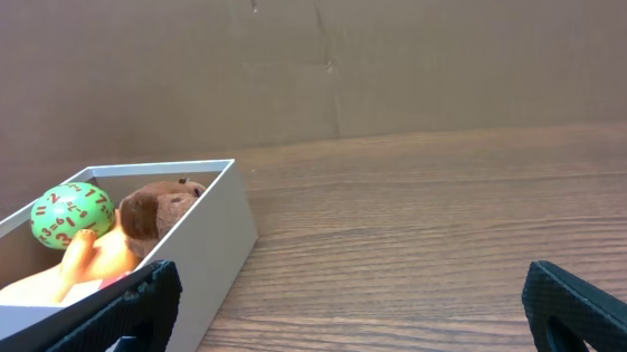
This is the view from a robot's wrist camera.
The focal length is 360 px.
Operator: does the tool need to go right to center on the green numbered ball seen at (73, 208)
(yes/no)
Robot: no
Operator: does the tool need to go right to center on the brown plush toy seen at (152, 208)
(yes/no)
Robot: no
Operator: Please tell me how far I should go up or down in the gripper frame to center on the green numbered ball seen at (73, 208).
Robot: Down: 12.0 centimetres.
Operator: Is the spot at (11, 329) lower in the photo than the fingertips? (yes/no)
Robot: Yes.
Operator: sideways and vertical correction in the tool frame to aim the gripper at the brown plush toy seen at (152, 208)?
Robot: Left: 16.7 centimetres; down: 10.2 centimetres.
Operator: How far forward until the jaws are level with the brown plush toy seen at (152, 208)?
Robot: Approximately 18.6 centimetres.
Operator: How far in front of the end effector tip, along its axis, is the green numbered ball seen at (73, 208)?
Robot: 21.0 centimetres.
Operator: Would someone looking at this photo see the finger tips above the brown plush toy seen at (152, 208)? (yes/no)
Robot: No.
